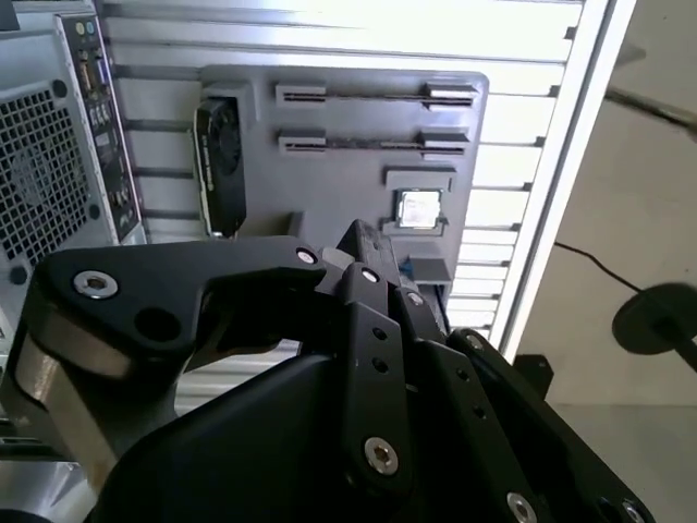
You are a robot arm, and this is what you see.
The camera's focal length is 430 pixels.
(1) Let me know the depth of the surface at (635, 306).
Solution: 145.1 cm
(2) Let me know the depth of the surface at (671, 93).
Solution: 109.3 cm
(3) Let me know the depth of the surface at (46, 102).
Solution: 24.4 cm
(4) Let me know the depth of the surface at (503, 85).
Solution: 32.8 cm
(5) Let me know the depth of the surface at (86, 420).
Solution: 6.3 cm
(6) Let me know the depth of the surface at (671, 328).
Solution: 144.9 cm
